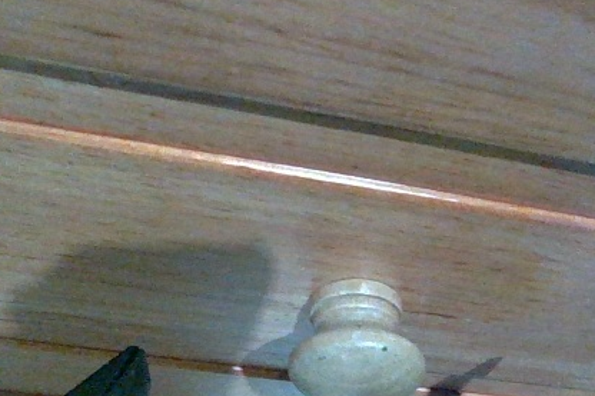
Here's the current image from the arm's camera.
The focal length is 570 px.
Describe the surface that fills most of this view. It is a light wood-grain surface, like the front of a piece of furniture.
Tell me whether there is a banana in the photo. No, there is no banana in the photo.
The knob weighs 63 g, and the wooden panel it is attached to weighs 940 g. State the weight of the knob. The knob weighs 63 g.
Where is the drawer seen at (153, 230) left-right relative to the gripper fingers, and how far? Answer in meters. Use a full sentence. The off-center distance of the drawer seen at (153, 230) from the gripper centerline is 0.035 m left.
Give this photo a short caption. Close-up of a wooden drawer front with a round knob
